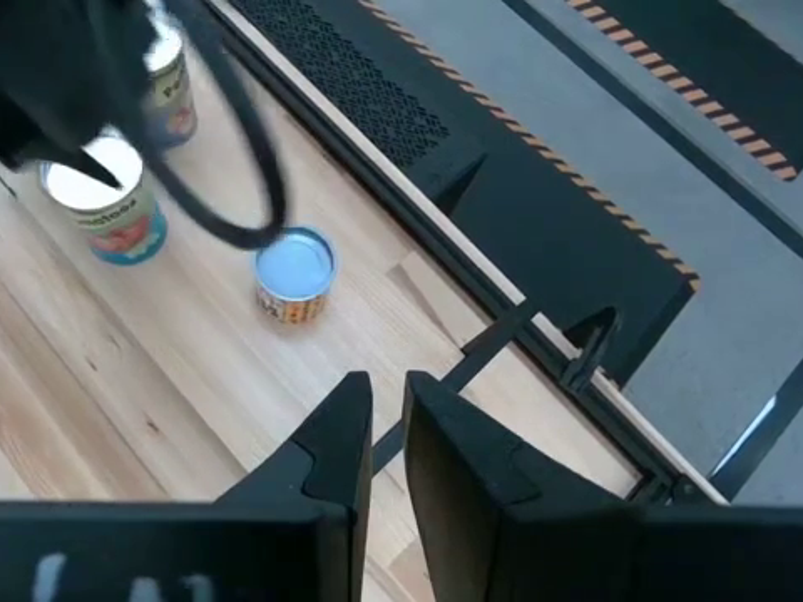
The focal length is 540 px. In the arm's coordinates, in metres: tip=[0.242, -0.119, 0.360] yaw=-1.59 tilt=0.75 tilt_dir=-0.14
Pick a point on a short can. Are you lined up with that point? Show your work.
Short can: pixel (168, 101)
Where the gripper would land if it went straight down: (298, 491)
Gap right in the image: about -0.124 m
Gap up in the image: about 0.303 m
Image right, in the arm's axes = (cos(yaw), sin(yaw)) = (cos(-1.59), sin(-1.59)) = (-0.019, -1.000)
Image up, in the arm's axes = (-sin(yaw), cos(yaw)) = (1.000, -0.019)
Move = gap right * image right + gap up * image up = -0.124 * (-0.019, -1.000) + 0.303 * (1.000, -0.019) = (0.305, 0.118) m
Goal = tip + move = (0.242, -0.119) + (0.305, 0.118) = (0.547, -0.001) m
Length of the move = sqrt(0.305^2 + 0.118^2) = 0.327 m
Lined up (within 0.02 m)? 0.327 >= 0.02, so no
